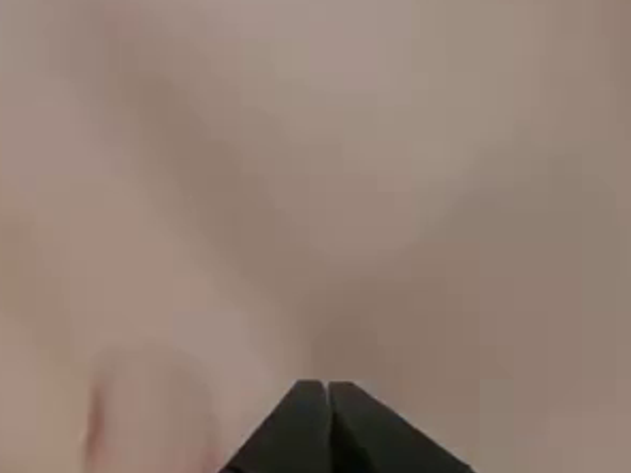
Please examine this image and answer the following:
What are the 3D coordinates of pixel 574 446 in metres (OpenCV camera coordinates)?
(0.059, 0.048, 0.159)

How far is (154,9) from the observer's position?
0.597 feet

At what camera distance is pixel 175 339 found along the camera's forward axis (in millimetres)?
185

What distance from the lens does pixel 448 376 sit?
0.166m

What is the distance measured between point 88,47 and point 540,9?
11.4 centimetres

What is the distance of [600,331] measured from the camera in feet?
0.515

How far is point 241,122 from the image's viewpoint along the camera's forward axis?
0.581ft

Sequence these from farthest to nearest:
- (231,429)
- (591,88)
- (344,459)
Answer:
(231,429), (591,88), (344,459)

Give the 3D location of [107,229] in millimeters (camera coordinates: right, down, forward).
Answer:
(-58, -2, 189)

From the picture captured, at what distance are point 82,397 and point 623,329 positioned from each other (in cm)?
14.3

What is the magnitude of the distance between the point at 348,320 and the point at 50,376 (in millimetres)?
92

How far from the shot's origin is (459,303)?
6.49 inches

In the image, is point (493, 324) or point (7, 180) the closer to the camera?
point (493, 324)

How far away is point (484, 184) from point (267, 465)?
0.349ft

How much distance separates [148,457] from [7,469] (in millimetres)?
50

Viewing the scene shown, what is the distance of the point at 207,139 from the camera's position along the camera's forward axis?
18.0cm

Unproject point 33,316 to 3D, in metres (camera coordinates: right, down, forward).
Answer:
(-0.083, 0.024, 0.197)

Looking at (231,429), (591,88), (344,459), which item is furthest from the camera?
(231,429)

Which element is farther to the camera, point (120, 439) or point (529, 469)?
point (120, 439)

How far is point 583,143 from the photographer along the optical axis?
0.156m

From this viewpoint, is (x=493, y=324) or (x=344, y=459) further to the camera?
(x=493, y=324)

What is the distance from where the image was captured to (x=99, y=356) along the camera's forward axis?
192 mm
